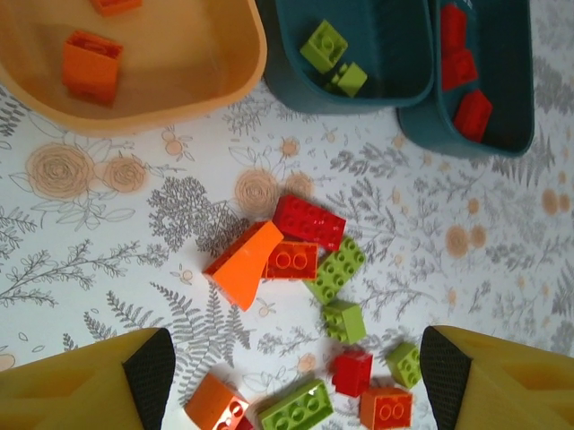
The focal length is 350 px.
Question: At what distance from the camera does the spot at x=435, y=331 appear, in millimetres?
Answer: 85mm

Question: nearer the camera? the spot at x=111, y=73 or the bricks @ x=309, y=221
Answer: the spot at x=111, y=73

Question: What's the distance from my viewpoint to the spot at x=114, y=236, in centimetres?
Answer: 25.5cm

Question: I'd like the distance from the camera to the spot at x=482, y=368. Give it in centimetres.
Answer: 6.6cm

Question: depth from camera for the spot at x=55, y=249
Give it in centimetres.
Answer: 23.8cm

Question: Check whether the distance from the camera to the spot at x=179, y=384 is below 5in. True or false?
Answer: false

